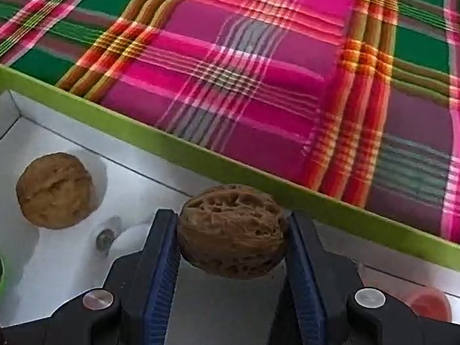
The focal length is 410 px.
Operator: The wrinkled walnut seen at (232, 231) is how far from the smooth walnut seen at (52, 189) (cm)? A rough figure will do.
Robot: The distance is about 7 centimetres.
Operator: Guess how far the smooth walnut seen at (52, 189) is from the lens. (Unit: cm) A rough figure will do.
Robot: 13 centimetres, roughly.
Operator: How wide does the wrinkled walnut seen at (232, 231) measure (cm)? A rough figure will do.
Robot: About 3 centimetres.
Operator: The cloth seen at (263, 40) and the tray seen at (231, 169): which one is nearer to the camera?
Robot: The tray is in front.
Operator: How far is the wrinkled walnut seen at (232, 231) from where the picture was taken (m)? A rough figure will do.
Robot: It's about 0.10 metres away.
